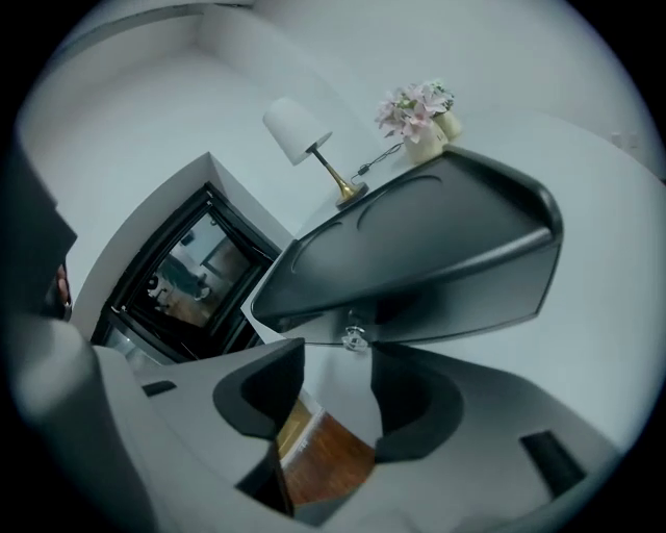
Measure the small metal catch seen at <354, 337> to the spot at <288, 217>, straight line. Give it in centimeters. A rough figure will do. 77
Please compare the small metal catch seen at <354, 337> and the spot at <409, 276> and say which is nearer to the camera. spot at <409, 276>
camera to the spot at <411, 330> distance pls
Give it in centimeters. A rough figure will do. 9
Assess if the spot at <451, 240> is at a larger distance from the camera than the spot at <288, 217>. No
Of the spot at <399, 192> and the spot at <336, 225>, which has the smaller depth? spot at <399, 192>
